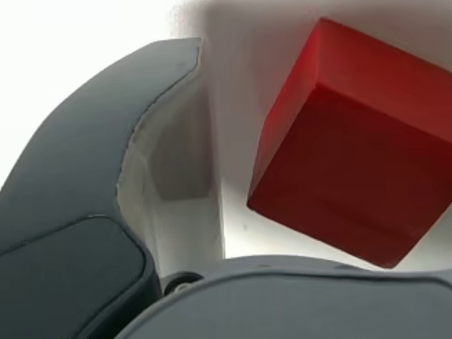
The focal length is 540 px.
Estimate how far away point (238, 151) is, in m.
0.17
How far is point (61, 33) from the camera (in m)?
0.17
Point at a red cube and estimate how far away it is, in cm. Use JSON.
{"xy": [368, 150], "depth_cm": 11.6}
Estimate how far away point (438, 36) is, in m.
0.14
